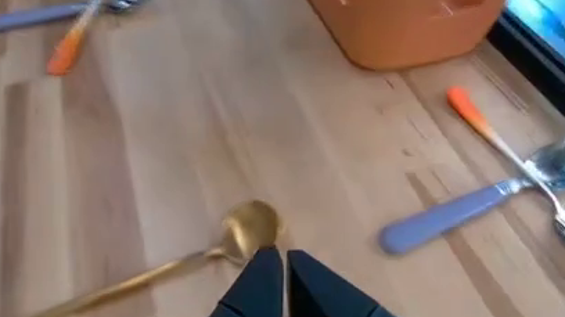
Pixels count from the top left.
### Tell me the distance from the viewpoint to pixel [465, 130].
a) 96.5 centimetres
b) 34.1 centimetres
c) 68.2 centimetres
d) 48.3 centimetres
b

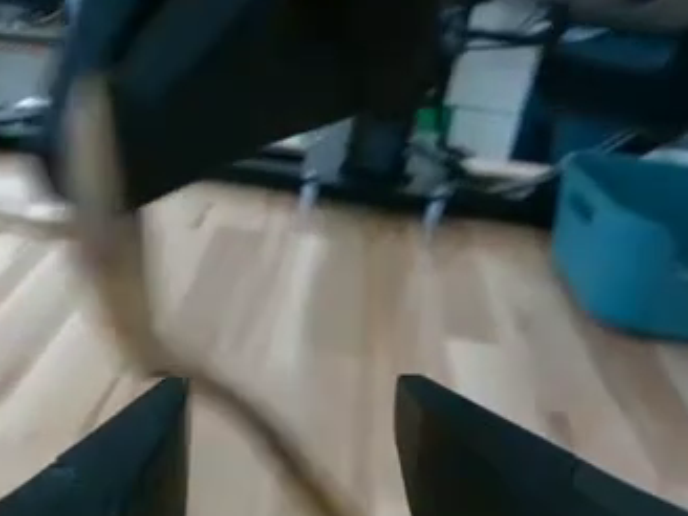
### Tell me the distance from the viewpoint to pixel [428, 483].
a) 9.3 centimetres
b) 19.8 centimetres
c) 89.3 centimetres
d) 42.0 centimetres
a

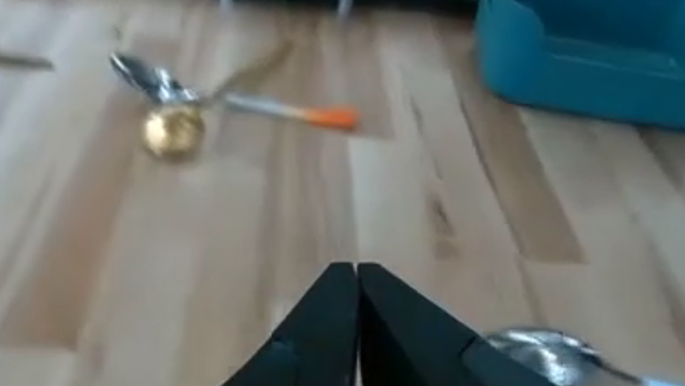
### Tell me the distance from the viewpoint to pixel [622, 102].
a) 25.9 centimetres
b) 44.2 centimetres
b

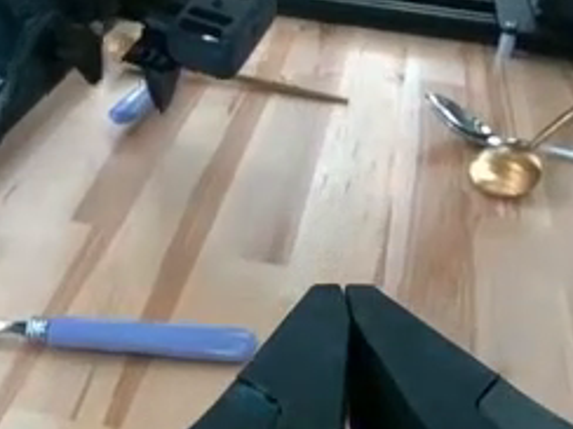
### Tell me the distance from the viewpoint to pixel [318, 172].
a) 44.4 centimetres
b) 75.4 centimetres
a

